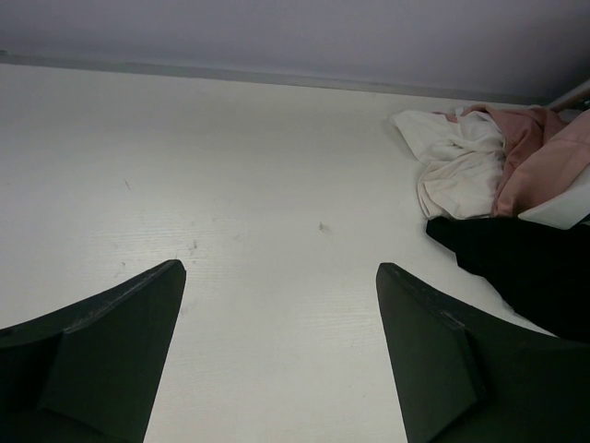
- How far away from the viewer does pixel (467, 133) sit? Answer in a sentence.
- Along the camera's viewing axis, pixel (467, 133) is 62.3 cm out.
- Depth-wise, pixel (171, 23) or pixel (397, 164): which comes first? Answer in a sentence.
- Of pixel (171, 23) and pixel (397, 164), the lower depth value goes to pixel (171, 23).
- Tell me how far into the scene pixel (63, 249) sits, measured from the camera. Answer in a sentence.
- Pixel (63, 249) is at a depth of 47.0 cm.
- Pixel (566, 173) is how far from the camera? Answer in a sentence.
- Pixel (566, 173) appears at a camera distance of 47.1 cm.
